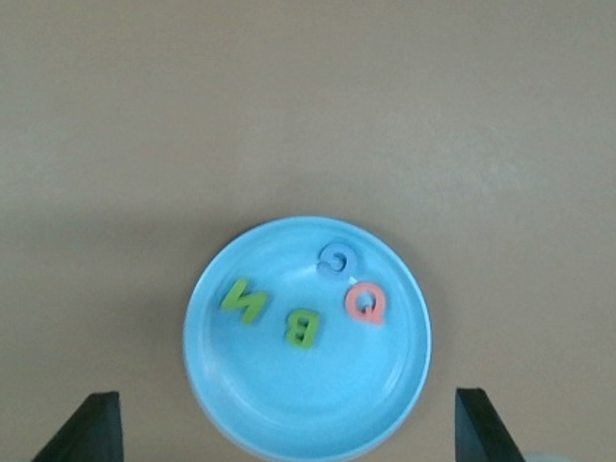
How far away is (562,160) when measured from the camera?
1.520ft

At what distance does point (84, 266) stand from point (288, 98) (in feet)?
0.749

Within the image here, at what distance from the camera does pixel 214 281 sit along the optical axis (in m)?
0.472

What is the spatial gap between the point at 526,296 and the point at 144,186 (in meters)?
0.336

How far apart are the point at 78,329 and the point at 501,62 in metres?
0.427

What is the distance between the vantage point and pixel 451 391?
1.571 feet

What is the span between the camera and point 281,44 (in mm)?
475

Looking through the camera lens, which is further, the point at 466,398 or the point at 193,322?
the point at 193,322

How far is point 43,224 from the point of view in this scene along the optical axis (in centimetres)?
49.7

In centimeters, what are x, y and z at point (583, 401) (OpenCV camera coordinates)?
(22.9, 14.1, 47.1)

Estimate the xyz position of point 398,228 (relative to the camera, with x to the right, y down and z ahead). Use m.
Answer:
(0.076, -0.002, 0.476)

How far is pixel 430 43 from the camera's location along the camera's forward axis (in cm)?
46.6

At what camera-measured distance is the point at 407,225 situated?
1.560 feet

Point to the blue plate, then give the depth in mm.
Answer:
(309,415), 481 mm

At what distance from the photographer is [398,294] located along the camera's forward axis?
1.533ft

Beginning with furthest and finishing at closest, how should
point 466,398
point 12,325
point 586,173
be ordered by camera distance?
point 12,325 > point 586,173 > point 466,398

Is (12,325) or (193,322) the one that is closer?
(193,322)

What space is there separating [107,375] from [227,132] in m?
0.232
